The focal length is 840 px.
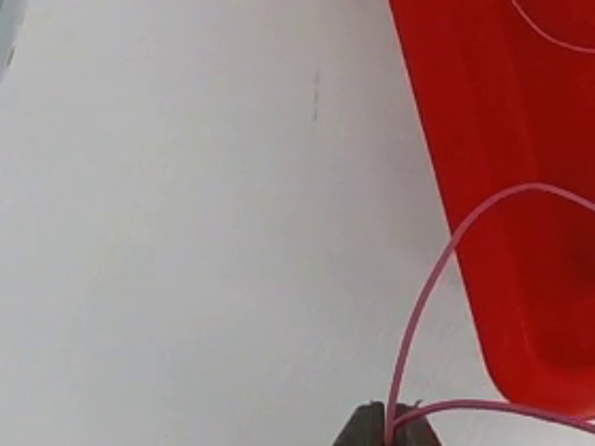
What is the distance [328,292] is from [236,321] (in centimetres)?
3.8

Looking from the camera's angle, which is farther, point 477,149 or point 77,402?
point 77,402

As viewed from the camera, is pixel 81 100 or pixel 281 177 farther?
pixel 81 100

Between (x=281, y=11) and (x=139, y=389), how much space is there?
151 millimetres

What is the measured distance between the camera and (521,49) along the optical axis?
0.867 feet

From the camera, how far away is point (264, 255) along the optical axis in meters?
0.305

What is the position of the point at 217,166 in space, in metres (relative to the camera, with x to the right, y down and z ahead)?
(-0.028, -0.019, 0.308)

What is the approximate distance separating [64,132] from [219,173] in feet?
0.206

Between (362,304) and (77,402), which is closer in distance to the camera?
(362,304)

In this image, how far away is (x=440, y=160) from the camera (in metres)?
0.203

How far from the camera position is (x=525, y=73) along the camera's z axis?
26.5cm

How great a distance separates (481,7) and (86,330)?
0.622 ft

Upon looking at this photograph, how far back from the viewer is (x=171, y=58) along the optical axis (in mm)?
310

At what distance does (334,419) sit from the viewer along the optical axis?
0.992 ft

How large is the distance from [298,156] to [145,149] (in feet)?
0.192

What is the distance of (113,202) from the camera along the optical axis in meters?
0.323

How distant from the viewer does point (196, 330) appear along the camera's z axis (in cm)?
31.7

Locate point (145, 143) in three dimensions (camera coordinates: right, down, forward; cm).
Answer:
(-5.4, -2.8, 31.6)

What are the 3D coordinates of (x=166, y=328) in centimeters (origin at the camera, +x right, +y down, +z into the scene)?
(-4.9, 4.0, 32.1)

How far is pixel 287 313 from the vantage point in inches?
11.99

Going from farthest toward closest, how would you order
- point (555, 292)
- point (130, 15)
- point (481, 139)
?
1. point (130, 15)
2. point (555, 292)
3. point (481, 139)

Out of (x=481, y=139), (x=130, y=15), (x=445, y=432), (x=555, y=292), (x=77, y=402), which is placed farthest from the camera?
(x=77, y=402)
